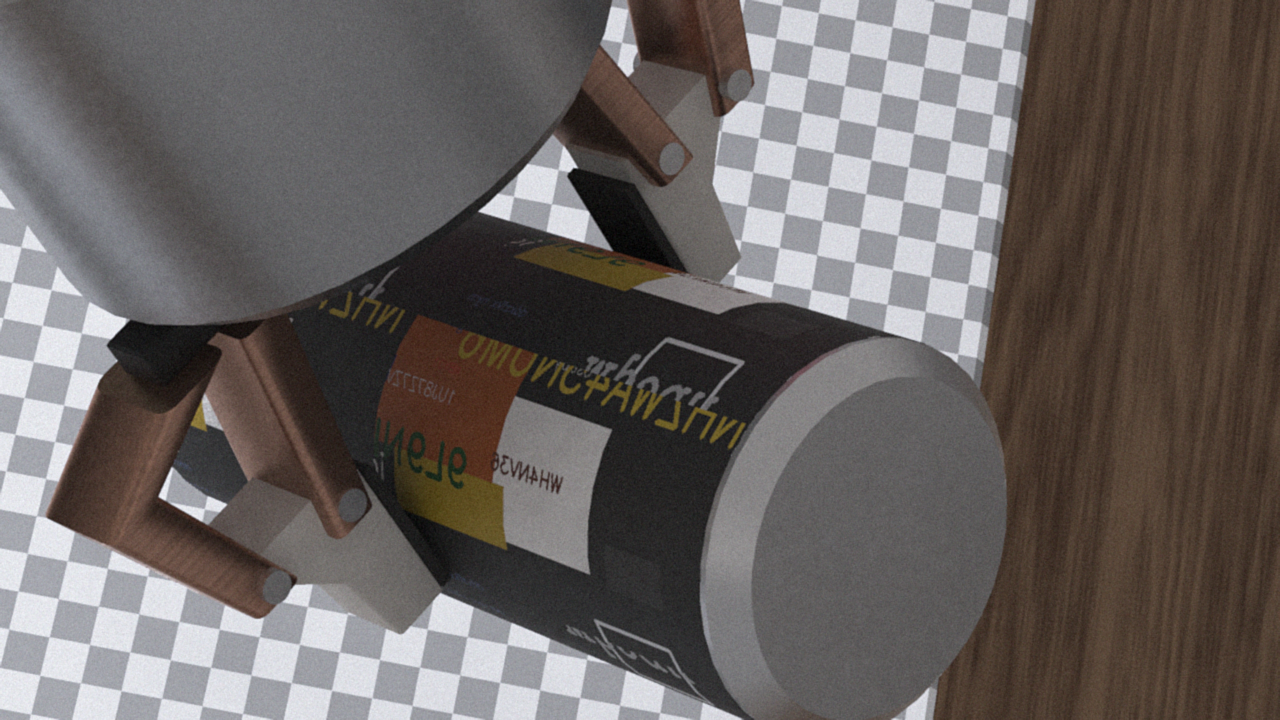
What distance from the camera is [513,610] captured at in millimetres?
515

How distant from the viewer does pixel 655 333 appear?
49.5 centimetres

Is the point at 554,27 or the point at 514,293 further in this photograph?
the point at 514,293

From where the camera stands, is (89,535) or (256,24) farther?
(89,535)

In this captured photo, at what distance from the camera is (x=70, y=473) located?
0.492 metres

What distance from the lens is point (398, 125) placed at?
0.457m

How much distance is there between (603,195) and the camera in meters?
0.533

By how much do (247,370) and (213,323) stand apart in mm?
17

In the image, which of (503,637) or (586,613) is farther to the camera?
(503,637)

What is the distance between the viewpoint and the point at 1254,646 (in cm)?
158.8

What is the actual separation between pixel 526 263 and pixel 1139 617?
1095 millimetres

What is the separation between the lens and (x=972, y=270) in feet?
2.876

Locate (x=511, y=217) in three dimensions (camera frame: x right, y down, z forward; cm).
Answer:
(-2.9, -3.2, 87.1)

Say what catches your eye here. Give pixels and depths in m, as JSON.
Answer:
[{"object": "can", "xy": [666, 468], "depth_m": 0.479}]

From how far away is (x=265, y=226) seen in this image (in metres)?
0.460

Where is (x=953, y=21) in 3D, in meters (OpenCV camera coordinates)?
(0.073, -0.079, 0.901)

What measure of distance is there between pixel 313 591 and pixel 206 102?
1.288 feet

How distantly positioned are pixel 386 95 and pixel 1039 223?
1215mm
